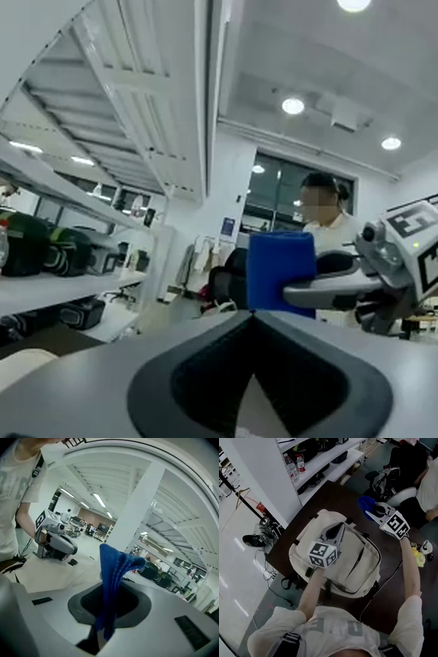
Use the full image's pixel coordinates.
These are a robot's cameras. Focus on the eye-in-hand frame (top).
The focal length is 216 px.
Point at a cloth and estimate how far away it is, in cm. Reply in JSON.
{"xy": [280, 271], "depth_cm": 21.3}
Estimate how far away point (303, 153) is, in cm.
639.4
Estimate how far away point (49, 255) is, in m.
0.835
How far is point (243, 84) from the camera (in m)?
5.638
